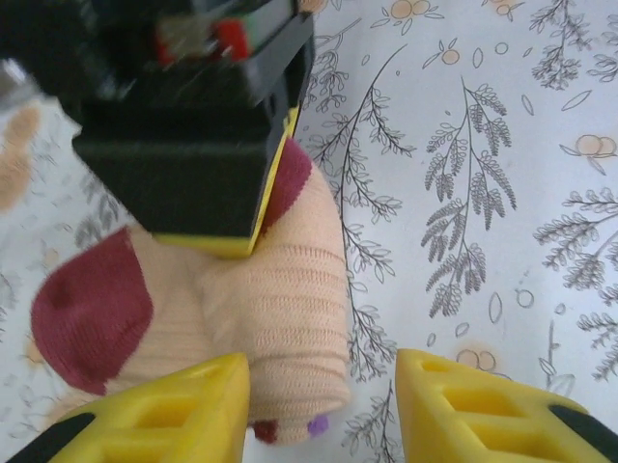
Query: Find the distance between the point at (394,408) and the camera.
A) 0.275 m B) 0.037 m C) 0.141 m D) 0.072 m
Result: C)
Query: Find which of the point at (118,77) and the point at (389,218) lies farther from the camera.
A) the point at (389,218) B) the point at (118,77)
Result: A)
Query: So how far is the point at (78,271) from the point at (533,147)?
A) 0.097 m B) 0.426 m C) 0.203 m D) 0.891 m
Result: C)
